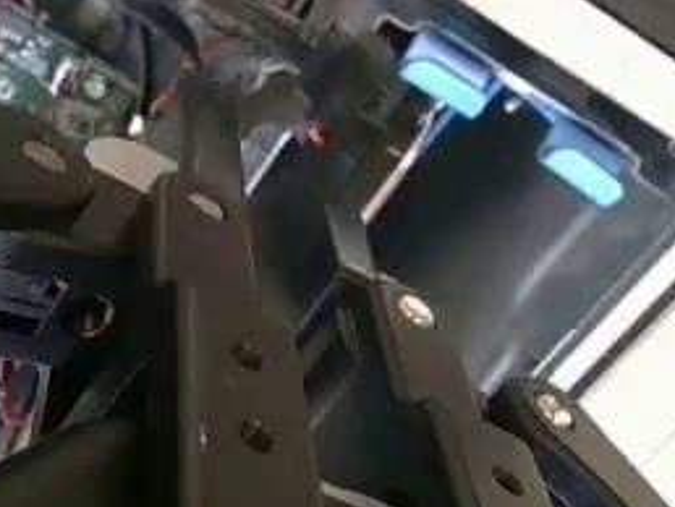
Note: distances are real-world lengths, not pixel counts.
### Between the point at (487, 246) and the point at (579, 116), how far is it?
around 79 mm

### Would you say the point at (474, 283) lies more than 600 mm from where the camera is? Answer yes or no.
no

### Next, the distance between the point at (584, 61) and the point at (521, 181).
around 97 mm

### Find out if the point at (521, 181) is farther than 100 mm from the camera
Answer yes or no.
yes

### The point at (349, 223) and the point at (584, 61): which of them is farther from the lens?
the point at (584, 61)

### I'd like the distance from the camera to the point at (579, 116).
around 198 mm

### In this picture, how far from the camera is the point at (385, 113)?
around 201 mm

